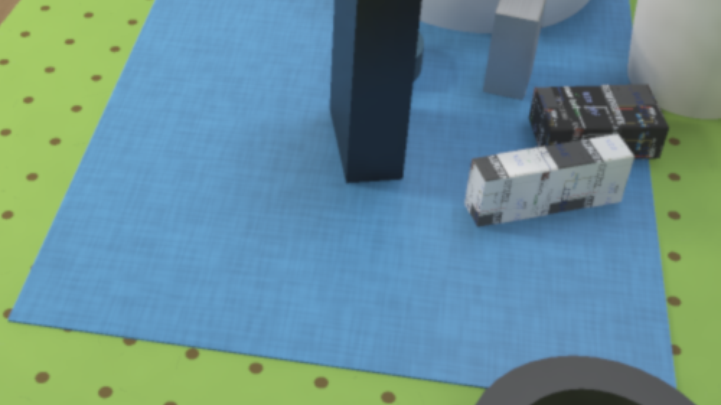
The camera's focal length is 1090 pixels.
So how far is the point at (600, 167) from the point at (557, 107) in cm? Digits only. 6
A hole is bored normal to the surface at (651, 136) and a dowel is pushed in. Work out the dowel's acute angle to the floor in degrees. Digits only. 1
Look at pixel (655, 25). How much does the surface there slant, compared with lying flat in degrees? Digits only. 87
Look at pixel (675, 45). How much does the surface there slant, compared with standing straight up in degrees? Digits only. 4
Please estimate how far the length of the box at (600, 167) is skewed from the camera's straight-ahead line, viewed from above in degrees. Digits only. 70
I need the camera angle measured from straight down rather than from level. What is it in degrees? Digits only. 46
